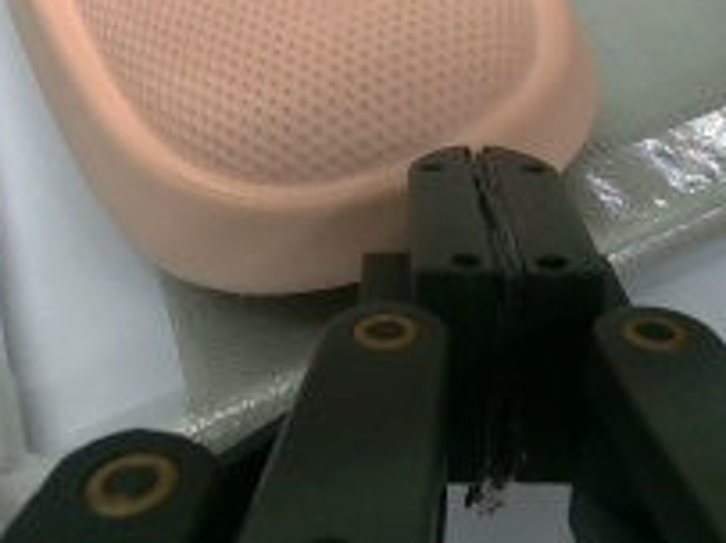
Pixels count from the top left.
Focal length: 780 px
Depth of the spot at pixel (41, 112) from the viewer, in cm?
15.4 centimetres
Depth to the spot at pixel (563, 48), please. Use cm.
11.3 centimetres
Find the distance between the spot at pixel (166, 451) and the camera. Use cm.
6.5 centimetres
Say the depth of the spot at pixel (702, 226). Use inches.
4.8 inches
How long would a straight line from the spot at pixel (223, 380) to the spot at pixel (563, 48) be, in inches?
2.7 inches
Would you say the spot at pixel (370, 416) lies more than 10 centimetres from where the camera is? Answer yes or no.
no
